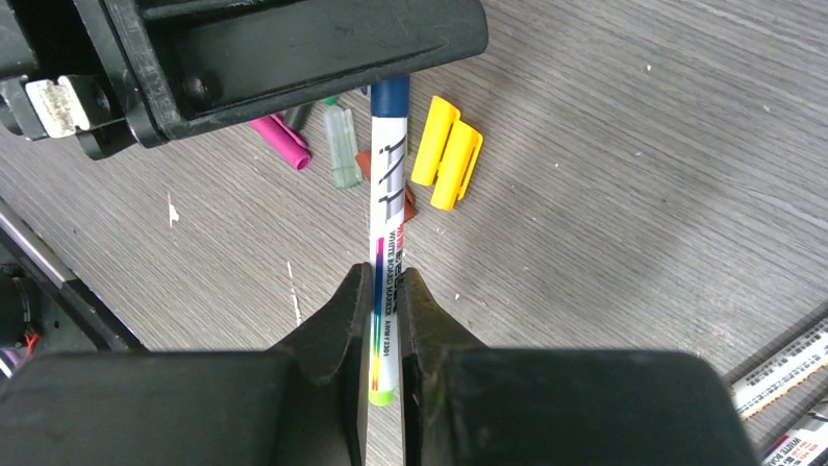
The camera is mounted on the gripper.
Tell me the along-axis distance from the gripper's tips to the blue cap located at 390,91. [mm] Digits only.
22
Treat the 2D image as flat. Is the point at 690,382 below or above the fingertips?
below
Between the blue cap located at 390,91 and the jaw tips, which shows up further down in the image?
the jaw tips
